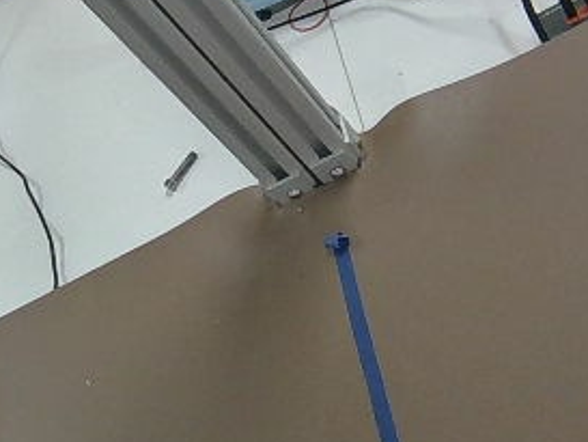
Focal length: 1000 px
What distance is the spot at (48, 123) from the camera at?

It's roughly 105.7 cm from the lens.

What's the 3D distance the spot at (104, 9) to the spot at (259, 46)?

About 9.5 cm.

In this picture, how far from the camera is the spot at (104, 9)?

About 52.9 cm.

